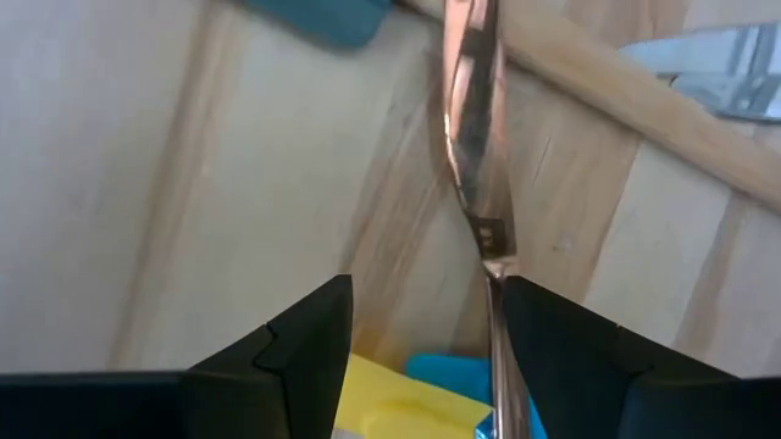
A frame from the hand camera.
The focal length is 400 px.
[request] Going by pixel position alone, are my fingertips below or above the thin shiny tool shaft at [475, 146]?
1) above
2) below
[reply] 2
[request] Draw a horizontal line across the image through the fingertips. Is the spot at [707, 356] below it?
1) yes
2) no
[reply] 1
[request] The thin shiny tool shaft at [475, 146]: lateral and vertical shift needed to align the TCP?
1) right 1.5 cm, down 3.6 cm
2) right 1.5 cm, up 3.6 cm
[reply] 2
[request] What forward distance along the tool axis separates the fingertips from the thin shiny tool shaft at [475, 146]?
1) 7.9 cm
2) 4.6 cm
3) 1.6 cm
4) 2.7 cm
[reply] 4
